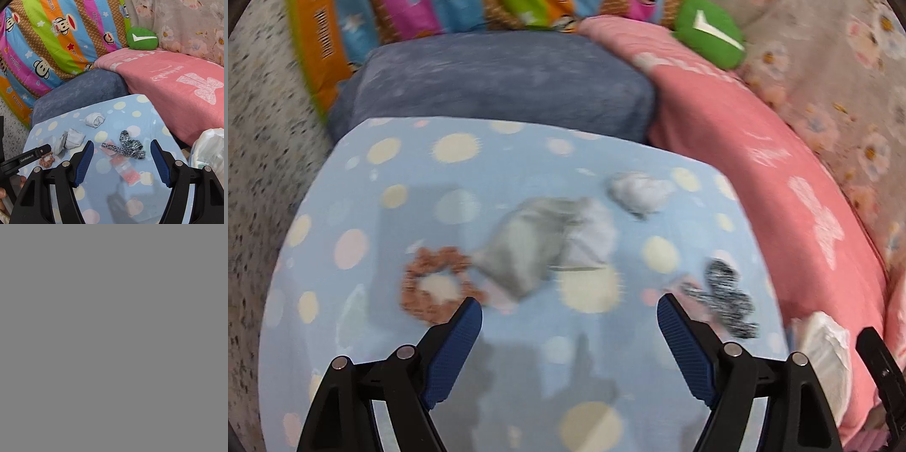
depth at the grey wrapper at column 70, row 141 = 32.0 centimetres.
depth reading for the pink blanket-covered sofa at column 190, row 89 = 33.8 centimetres.
sensor-to-tissue ball at column 94, row 119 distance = 36.1 centimetres.
the grey wrapper at column 70, row 141 distance from the speckled strip at column 127, row 147 = 18.5 centimetres.
the white tick at column 137, row 38 depth from viewpoint = 92.2 centimetres.
the tissue ball at column 94, row 119 ↔ the pink blanket-covered sofa at column 190, row 89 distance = 39.0 centimetres.
